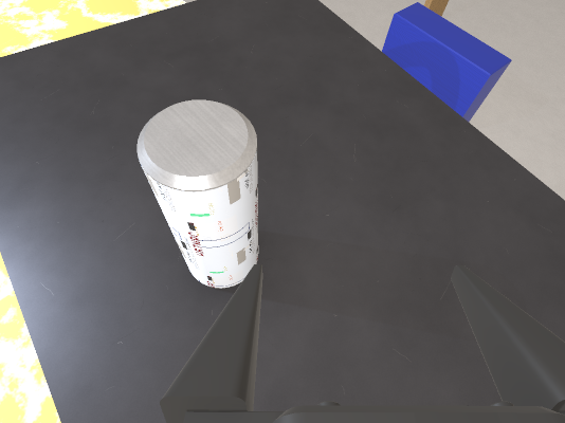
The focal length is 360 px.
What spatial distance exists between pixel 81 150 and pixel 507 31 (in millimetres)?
2293

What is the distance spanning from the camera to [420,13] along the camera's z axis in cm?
136.1

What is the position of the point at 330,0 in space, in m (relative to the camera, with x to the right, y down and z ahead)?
(0.265, -1.156, 1.935)

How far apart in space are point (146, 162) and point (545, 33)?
2.49 meters

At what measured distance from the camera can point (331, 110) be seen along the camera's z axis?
360mm

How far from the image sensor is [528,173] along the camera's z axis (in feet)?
1.09

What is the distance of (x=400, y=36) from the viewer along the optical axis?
1.39 metres

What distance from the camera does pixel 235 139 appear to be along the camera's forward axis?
15.8 centimetres

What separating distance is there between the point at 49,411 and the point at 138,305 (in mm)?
76

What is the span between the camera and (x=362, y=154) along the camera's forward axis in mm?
332

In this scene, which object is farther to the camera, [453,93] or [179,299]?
[453,93]

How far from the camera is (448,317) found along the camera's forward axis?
258mm

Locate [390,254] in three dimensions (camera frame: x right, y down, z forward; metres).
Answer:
(0.087, 0.034, 0.281)

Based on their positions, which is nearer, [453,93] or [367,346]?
[367,346]

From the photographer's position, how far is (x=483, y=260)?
28.3cm

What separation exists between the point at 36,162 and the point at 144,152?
21.7 cm

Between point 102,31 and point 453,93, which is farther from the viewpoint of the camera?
point 453,93

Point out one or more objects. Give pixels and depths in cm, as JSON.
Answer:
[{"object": "can", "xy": [205, 186], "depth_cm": 14.8}]
